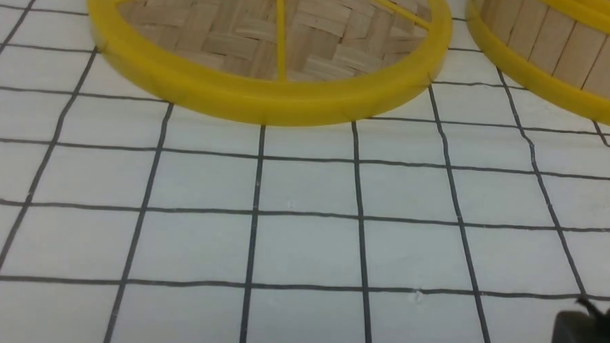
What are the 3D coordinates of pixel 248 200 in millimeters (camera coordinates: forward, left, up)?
(287, 26, -14)

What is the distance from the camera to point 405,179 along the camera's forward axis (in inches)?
12.04

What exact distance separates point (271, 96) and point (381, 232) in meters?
0.091

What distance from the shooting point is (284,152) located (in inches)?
12.30

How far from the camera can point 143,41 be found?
0.332 metres

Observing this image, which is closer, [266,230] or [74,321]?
[74,321]

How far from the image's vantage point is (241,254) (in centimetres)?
26.4

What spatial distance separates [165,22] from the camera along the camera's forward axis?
0.341 m

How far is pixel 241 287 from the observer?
25.2cm

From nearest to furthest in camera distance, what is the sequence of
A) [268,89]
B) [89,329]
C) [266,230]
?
[89,329]
[266,230]
[268,89]

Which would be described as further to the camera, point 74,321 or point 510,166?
point 510,166

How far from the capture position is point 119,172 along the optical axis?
294 mm

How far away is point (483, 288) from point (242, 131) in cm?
14.4

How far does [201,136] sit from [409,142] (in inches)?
4.25

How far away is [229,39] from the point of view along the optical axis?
0.334 m

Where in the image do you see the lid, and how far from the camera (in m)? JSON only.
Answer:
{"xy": [271, 28], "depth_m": 0.339}

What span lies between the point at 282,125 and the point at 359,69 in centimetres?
5.3

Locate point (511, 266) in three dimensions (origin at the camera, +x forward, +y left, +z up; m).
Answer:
(0.271, -0.093, -0.043)
